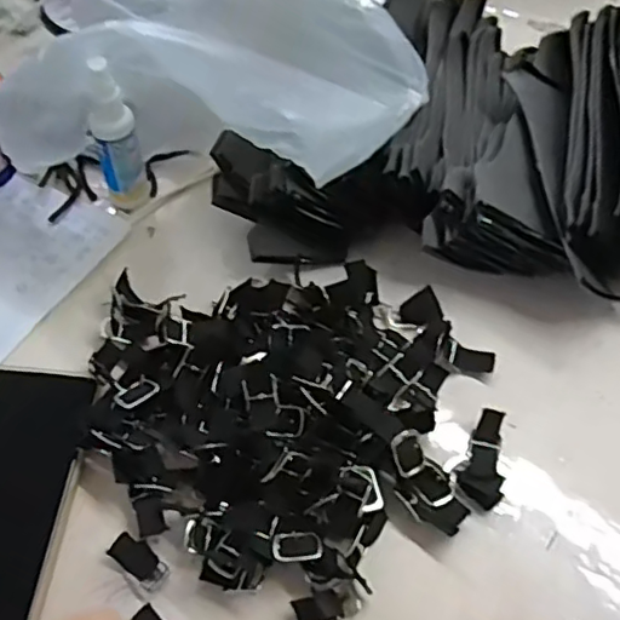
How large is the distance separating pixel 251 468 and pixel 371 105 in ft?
0.707

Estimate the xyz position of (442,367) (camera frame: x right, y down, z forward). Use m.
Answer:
(0.084, 0.038, 0.447)

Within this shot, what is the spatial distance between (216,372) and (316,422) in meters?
0.069

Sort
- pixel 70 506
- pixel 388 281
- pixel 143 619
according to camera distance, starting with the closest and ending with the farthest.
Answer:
1. pixel 143 619
2. pixel 70 506
3. pixel 388 281

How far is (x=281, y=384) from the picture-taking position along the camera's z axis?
1.295 ft

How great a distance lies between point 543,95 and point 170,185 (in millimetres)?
282

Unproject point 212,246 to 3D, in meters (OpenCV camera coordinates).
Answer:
(-0.078, -0.049, 0.562)

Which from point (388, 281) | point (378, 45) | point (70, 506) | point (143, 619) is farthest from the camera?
point (388, 281)

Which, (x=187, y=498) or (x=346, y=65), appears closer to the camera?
(x=187, y=498)

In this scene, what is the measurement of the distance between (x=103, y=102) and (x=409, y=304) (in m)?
0.243

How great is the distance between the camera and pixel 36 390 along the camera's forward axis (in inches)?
16.88

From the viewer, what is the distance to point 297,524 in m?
0.369

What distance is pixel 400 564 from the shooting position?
370mm

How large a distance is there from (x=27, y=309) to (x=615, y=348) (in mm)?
398

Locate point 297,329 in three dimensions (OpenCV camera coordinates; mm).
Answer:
(-8, 13, 426)

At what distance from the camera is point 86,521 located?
38.6 cm

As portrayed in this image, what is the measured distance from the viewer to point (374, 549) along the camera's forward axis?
376 millimetres

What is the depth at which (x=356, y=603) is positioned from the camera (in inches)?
13.98

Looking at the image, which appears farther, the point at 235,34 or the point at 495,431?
the point at 235,34

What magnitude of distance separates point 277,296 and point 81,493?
7.02 inches

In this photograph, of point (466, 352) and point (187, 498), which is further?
point (466, 352)

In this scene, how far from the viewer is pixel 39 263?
1.670 feet

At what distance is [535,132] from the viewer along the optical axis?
50.2cm
